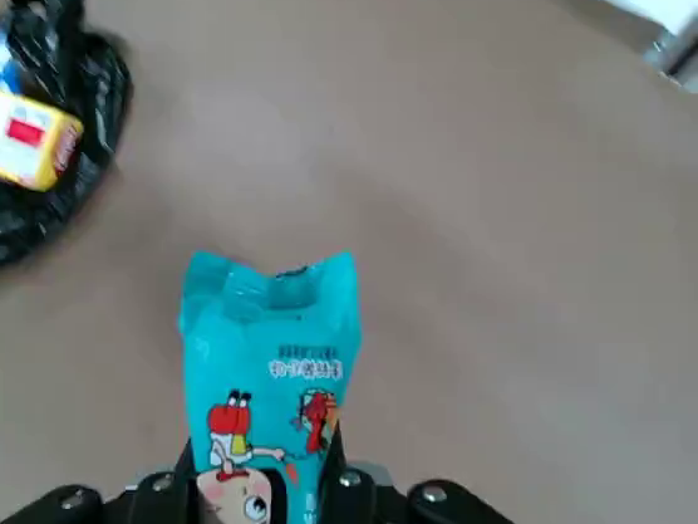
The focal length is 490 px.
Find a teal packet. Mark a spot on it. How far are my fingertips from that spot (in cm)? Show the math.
Where the fingertips would meet: pixel (271, 435), depth ≈ 15.6 cm
Teal packet: pixel (273, 343), depth ≈ 12.0 cm
Ahead = object depth - fingertip depth = 12.0 - 15.6 = -3.6 cm
Right of the fingertips ≈ 0.2 cm
Down from the fingertips ≈ -3.5 cm
Total distance = √(ahead² + right² + down²) = √((-3.6)² + 0.2² + (-3.5)²) = 5.0 cm
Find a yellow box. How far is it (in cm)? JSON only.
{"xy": [1, 133], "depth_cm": 56.5}
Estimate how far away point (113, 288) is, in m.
0.59
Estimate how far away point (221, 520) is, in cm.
10.8
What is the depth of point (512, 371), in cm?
47.2
